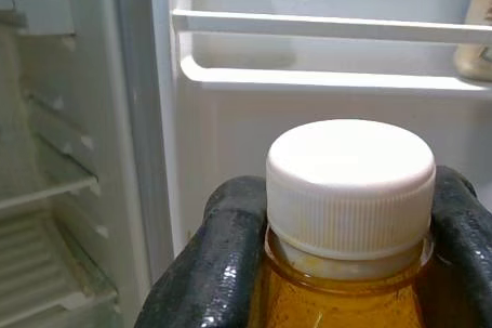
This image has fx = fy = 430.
How far should the jaws open to grab the white cap located at [350, 181] (mm)? No need to be exact. Answer in JSON.
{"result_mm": 26}

